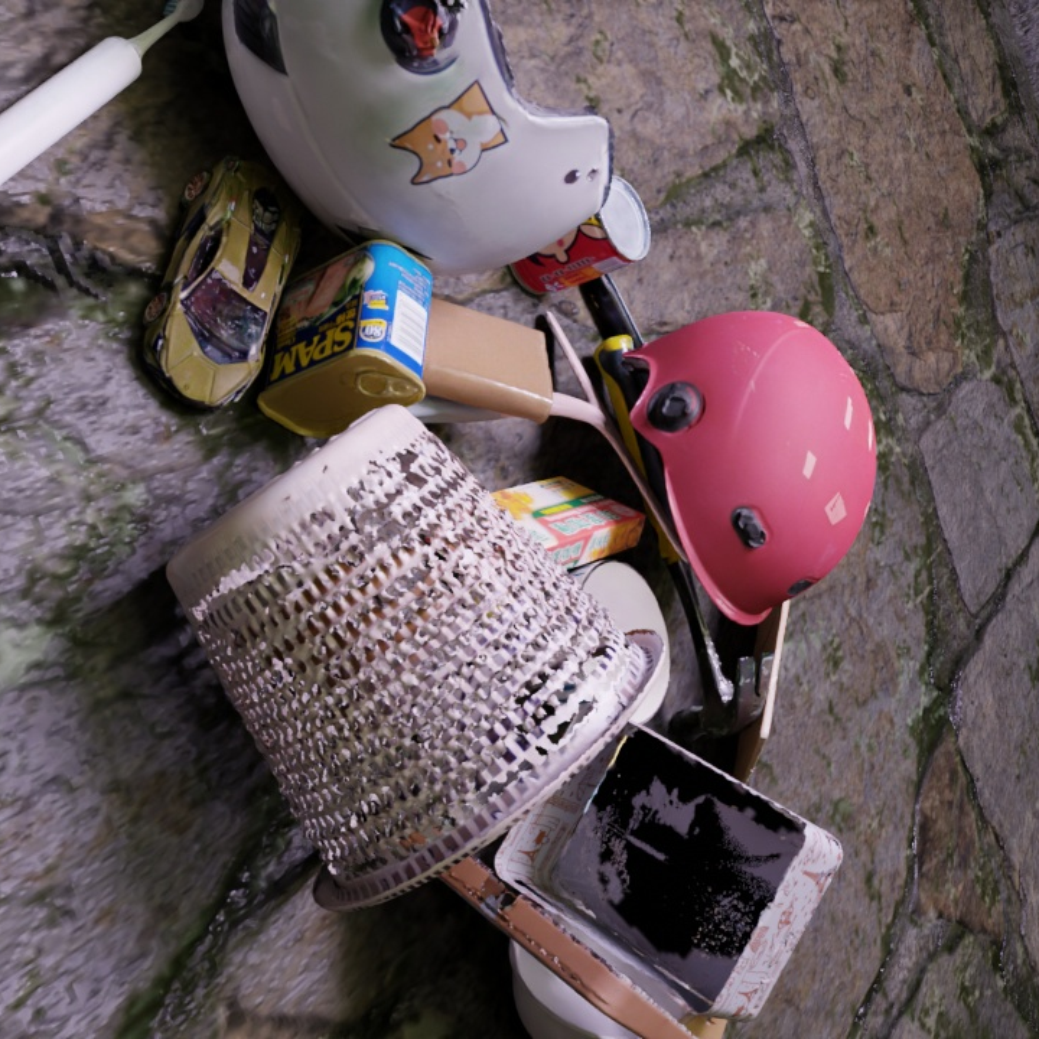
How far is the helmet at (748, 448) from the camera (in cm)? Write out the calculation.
Edge pixels: (705, 317), (820, 581)
True span parallel to the image plane ≈ 20.9 cm
Span in pixels = √((820 - 705)² + (581 - 317)²) = 288 px
Focal length ≈ 1320 px
Distance from the camera = focal length · true span / span in pixels = 1320 · 20.9 / 288 = 95.8 cm
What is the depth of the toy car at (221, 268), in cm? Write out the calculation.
Edge pixels: (260, 165), (183, 399)
True span parallel to the image plane ≈ 14.0 cm
Span in pixels = √((260 - 183)² + (399 - 165)²) = 246 px
Distance from the camera = focal length · true span / span in pixels = 1320 · 14.0 / 246 = 75.1 cm
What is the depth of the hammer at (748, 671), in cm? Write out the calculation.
Edge pixels: (631, 334), (721, 736)
True span parallel to the image plane ≈ 32.0 cm
Span in pixels = √((721 - 631)² + (736 - 334)²) = 412 px
Distance from the camera = focal length · true span / span in pixels = 1320 · 32.0 / 412 = 102.5 cm
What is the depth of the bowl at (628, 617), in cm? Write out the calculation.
Edge pixels: (592, 563), (654, 715)
True span parallel to the image plane ≈ 11.6 cm
Span in pixels = √((654 - 592)² + (715 - 563)²) = 164 px
Distance from the camera = focal length · true span / span in pixels = 1320 · 11.6 / 164 = 93.4 cm
